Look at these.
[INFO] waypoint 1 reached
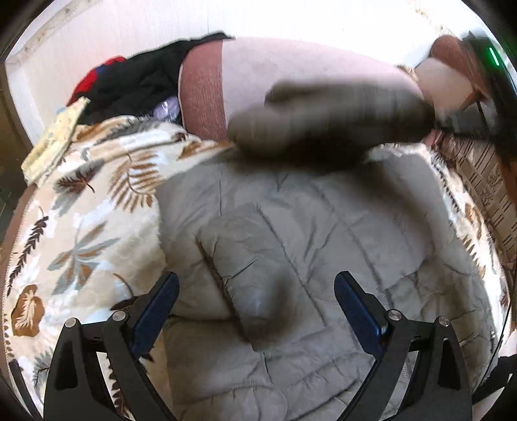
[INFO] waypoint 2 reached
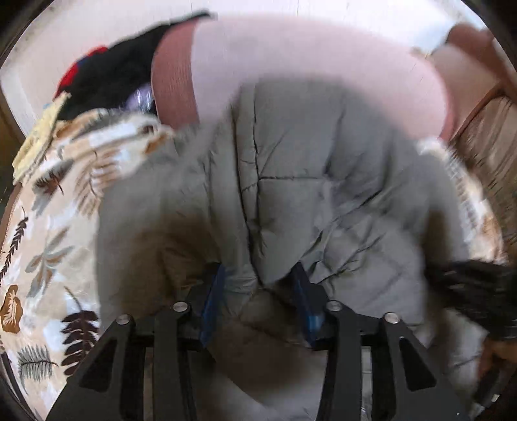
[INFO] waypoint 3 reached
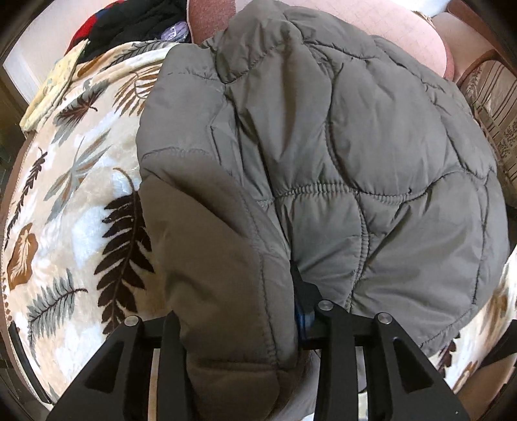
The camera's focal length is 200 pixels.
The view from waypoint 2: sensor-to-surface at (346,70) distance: 10.1 inches.
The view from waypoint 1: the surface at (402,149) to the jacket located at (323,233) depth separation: 9.6 inches.
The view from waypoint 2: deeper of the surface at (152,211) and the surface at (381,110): The surface at (381,110).
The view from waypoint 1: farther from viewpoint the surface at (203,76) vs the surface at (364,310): The surface at (203,76).
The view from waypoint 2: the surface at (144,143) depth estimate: 11.6 inches.
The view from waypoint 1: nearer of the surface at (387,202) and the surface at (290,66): The surface at (387,202).
